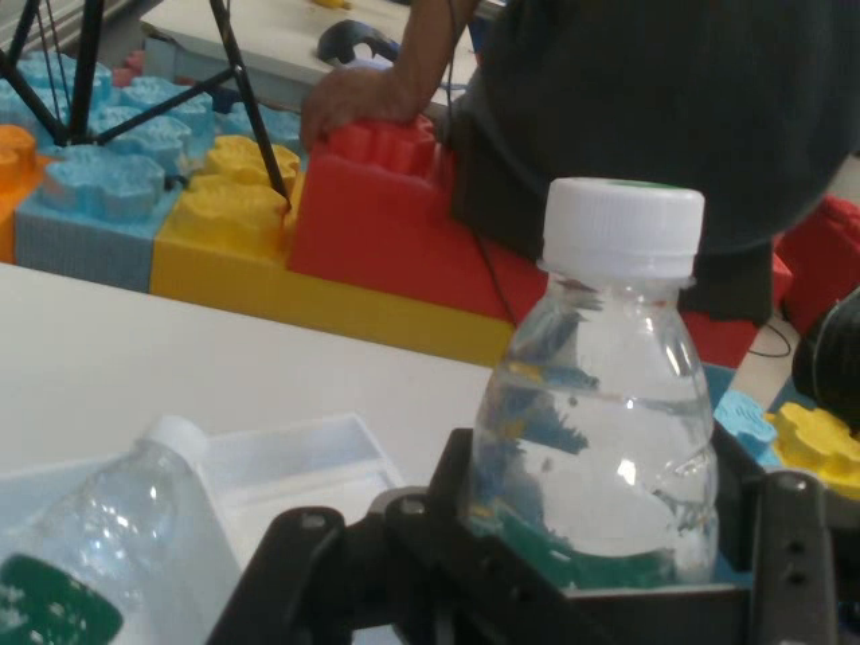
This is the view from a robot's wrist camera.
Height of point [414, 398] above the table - 0.0 centimeters.
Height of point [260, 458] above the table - 6.6 centimeters.
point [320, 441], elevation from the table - 6.6 centimeters.
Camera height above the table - 38.4 centimeters.
